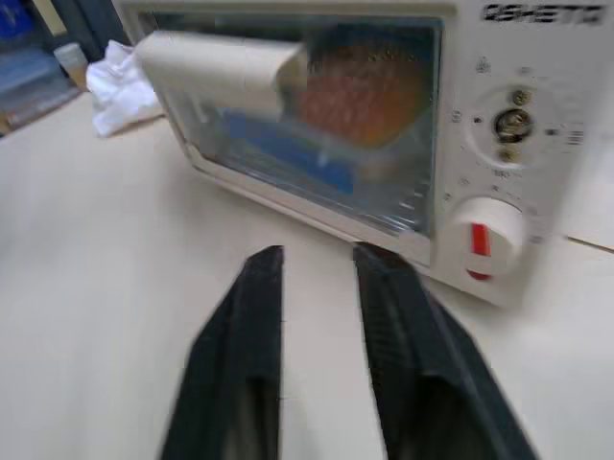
The camera sees the food container at x=364, y=105 at a depth of 22 cm.
Seen from the camera, the surface at x=505, y=210 lies at a depth of 18 cm.
The depth offset of the surface at x=489, y=274 relative to the surface at x=493, y=75 is 7 cm.
